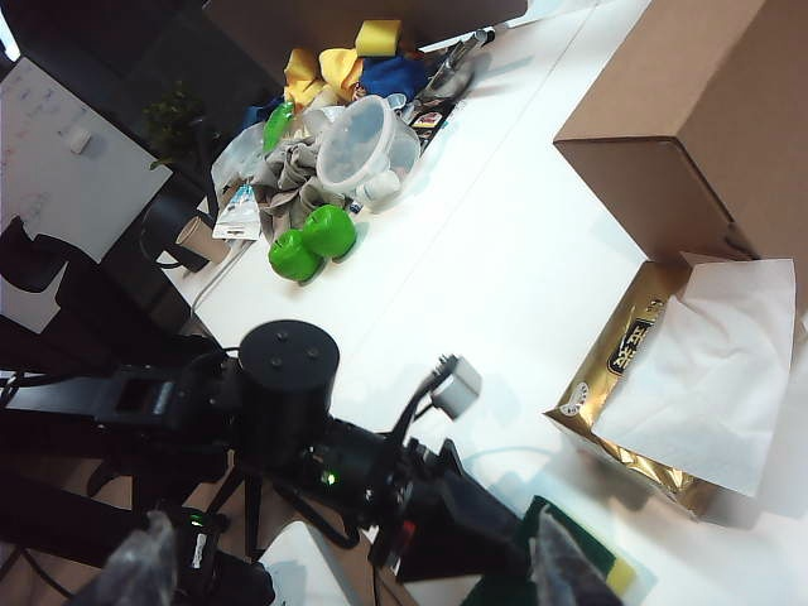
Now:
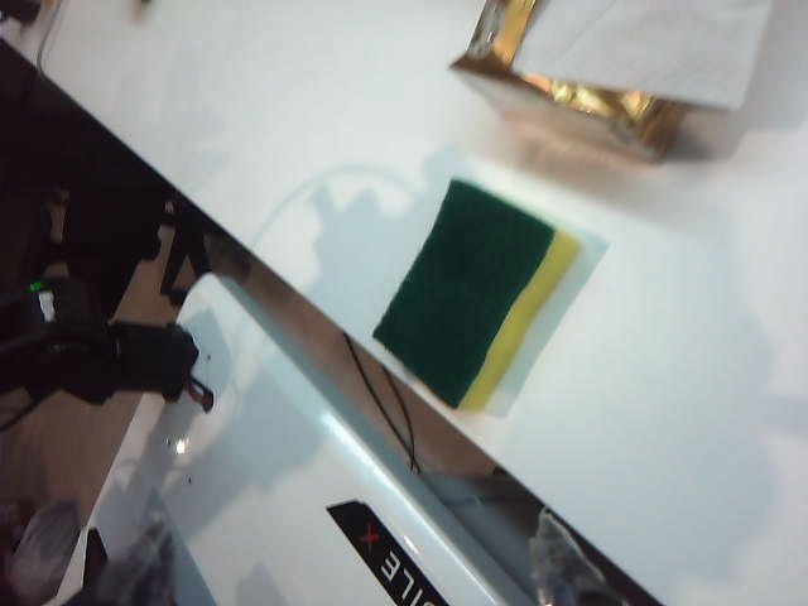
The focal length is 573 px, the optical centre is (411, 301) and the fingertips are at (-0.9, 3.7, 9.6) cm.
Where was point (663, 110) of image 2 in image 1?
[700, 484]
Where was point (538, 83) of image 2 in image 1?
[609, 447]
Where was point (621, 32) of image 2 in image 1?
[670, 427]
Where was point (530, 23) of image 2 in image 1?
[607, 404]
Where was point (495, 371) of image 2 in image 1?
out of view
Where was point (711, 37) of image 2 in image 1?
[732, 445]
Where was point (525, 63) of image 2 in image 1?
[601, 431]
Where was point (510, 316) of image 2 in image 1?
out of view
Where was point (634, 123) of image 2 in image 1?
[678, 490]
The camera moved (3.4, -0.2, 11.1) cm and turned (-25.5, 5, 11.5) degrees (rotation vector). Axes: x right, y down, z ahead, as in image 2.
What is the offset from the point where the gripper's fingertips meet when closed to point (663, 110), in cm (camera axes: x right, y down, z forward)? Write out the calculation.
Same point in image 1: (700, 484)
Lens distortion: small
With the camera's turn undone = (700, 484) rotated by (25.5, -5, -11.5) degrees = (639, 169)
Shift in y = 169 - 110 = 59 px
Pixels from centre = 169 - 301 = -132 px
Depth = (focal length · move down - pixels from centre · move ahead) / shift = (573 · (-0.2) - (-132) · 11.1) / 59 = (-114.6 - (-1465.2)) / 59 = 1350.6 / 59 = 22.9 cm
Right of the camera = (x - centre x) · depth / focal length = (663 - 411) · 22.9 / 573 = 10.1 cm
Down from the camera = (y - centre y) · depth / focal length = (110 - 301) · 22.9 / 573 = -7.6 cm
Offset = (right, down, depth) - fingertips = (10.1, -7.6, 22.9) - (-0.9, 3.7, 9.6) = (11.0, -11.3, 13.3) cm
Between the fingers? no
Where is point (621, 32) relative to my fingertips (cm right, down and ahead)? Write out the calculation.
Same point in image 1: (670, 427)
Lens distortion: small
With the camera's turn undone = (670, 427) rotated by (25.5, -5, -11.5) degrees = (610, 120)
Shift in y = 120 - 32 = 88 px
Pixels from centre = 120 - 301 = -181 px
Depth = (focal length · move down - pixels from centre · move ahead) / shift = (573 · (-0.2) - (-181) · 11.1) / 88 = (-114.6 - (-2009.1)) / 88 = 1894.5 / 88 = 21.5 cm
Right of the camera = (x - centre x) · depth / focal length = (621 - 411) · 21.5 / 573 = 7.9 cm
Down from the camera = (y - centre y) · depth / focal length = (32 - 301) · 21.5 / 573 = -10.1 cm
Offset = (right, down, depth) - fingertips = (7.9, -10.1, 21.5) - (-0.9, 3.7, 9.6) = (8.8, -13.8, 11.9) cm
Between the fingers? no
